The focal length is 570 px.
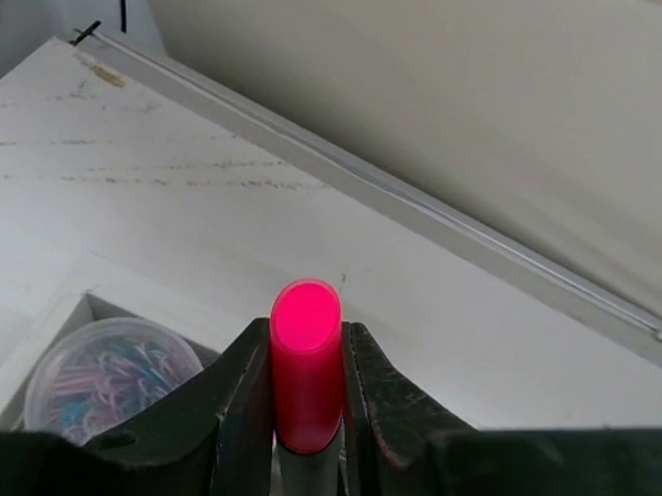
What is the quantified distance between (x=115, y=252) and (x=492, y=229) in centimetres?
29.0

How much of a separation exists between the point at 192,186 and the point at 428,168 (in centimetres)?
18.3

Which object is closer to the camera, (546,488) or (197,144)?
(546,488)

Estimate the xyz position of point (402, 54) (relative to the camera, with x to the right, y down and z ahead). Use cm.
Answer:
(4.8, -12.9, 38.5)

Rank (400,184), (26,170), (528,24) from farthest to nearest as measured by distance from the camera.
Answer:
(400,184) → (26,170) → (528,24)

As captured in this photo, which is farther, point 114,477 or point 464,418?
point 464,418

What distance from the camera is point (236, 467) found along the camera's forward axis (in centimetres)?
7.4

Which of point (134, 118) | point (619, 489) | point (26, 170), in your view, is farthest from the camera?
point (134, 118)

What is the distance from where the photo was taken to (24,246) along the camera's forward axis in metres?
0.366

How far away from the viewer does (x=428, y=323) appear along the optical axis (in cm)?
39.1

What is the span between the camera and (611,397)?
0.389 m

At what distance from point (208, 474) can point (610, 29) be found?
1.038ft

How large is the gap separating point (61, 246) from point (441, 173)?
0.282m

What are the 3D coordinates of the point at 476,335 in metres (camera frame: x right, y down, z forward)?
(0.101, 0.061, 0.393)

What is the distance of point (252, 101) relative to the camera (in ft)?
1.560

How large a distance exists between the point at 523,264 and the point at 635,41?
0.618 ft

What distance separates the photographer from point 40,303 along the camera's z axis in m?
0.351

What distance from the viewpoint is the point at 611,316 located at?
0.429m

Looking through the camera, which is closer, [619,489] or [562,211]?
[619,489]

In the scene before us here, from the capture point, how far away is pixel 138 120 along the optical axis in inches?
16.87

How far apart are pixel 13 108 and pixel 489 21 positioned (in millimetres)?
334

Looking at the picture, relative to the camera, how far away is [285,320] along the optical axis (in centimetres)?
12.5

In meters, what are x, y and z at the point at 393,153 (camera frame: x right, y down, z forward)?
(0.051, -0.076, 0.464)
